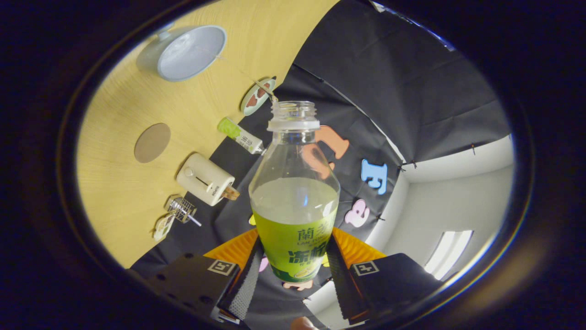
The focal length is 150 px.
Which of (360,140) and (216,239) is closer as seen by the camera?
(216,239)

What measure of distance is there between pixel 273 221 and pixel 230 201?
0.724m

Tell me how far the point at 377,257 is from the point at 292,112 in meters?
0.124

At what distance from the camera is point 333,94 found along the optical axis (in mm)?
897

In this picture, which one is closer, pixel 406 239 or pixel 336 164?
pixel 336 164

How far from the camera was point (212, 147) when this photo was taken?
61.7 cm

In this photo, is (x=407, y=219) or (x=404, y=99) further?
(x=407, y=219)

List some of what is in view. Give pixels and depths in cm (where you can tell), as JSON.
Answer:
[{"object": "pale wood-grain table", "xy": [132, 119]}, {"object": "toaster", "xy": [206, 179], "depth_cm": 39.2}]

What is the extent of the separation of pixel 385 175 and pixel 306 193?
133.5cm

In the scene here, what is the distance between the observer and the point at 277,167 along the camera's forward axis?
87 millimetres

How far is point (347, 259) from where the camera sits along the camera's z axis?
0.076 metres

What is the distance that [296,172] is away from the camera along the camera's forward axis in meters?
0.085

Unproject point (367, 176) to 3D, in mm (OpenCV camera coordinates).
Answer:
(553, 77, 1063)

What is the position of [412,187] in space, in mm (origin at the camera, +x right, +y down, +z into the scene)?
(1714, 334, 1676)

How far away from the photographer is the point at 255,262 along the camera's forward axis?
0.273 ft

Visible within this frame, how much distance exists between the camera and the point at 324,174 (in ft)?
0.295

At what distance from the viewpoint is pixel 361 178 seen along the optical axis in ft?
3.403

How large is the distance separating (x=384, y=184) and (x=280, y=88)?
47.55 inches
